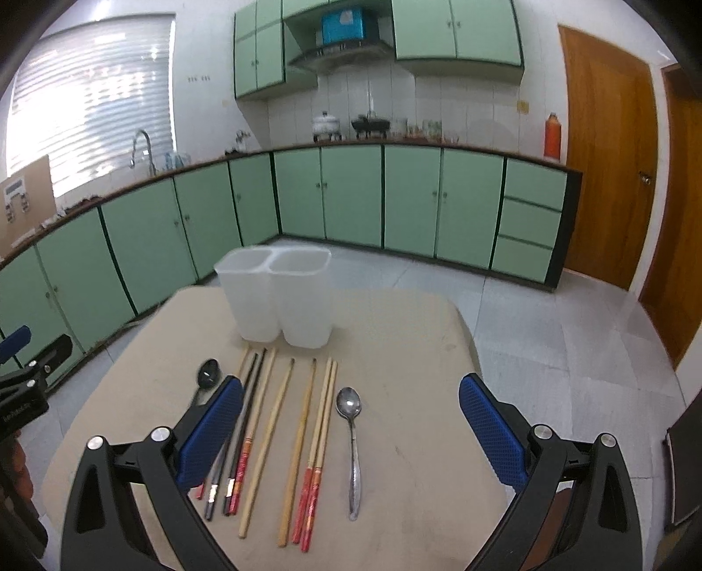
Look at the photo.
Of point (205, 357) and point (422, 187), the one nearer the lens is point (205, 357).
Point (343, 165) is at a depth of 5 feet.
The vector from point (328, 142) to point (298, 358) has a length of 5 feet.
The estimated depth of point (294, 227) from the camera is 7 feet.
